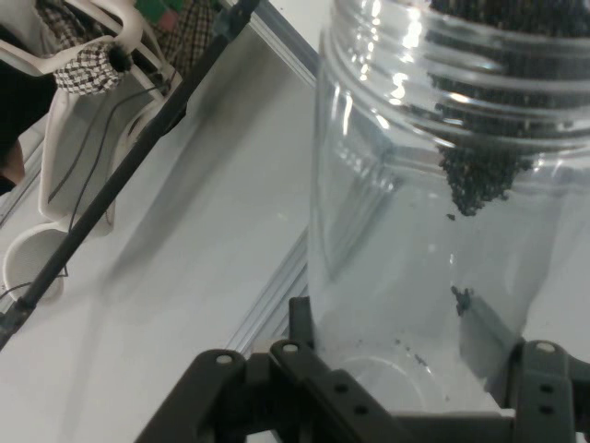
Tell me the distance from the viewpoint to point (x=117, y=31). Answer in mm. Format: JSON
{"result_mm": 1573}

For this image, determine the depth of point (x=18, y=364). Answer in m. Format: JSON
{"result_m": 1.829}

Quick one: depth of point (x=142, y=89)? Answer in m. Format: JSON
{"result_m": 1.780}

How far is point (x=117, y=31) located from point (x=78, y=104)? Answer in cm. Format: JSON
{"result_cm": 23.6}

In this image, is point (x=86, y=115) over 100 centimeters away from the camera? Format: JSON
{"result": true}

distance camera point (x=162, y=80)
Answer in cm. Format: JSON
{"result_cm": 184.8}

